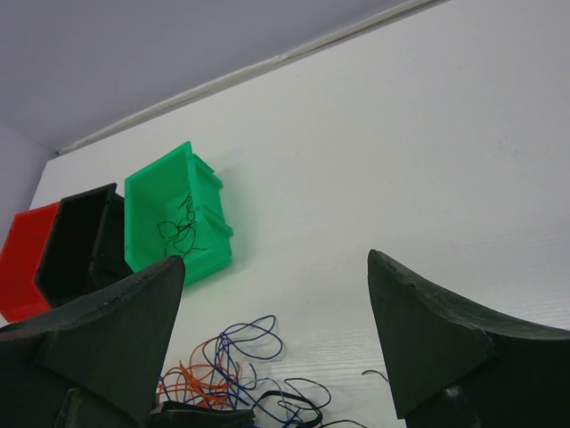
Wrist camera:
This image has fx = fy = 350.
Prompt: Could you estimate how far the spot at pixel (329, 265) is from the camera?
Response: roughly 40.5 cm

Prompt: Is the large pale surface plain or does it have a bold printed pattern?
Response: It looks mostly plain, without any bold printed pattern.

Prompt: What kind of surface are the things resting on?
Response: A flat, pale tabletop-like surface

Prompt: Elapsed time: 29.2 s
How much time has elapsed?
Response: 29.2 s

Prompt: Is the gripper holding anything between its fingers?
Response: No, the gripper's fingers are open with nothing held between them.

